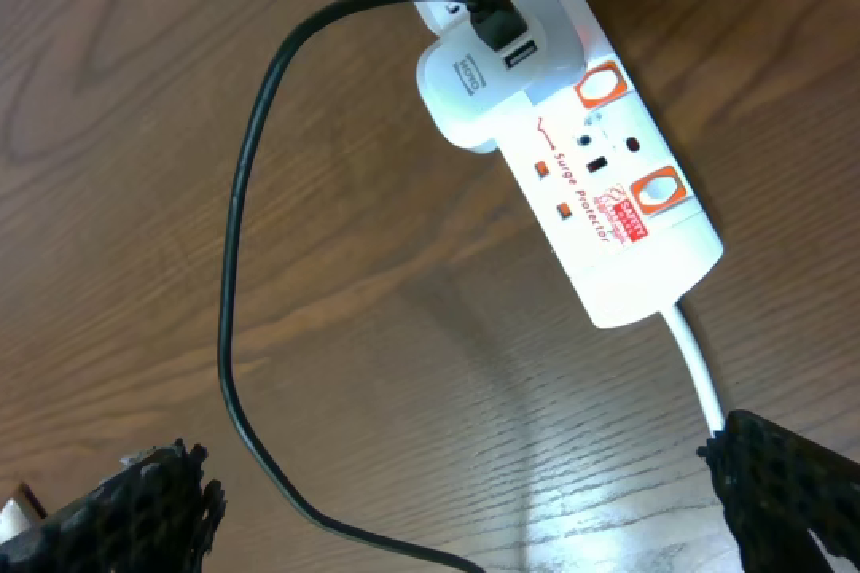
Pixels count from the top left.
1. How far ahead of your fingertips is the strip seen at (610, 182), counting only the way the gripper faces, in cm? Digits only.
15.7
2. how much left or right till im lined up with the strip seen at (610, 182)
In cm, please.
right 7.6
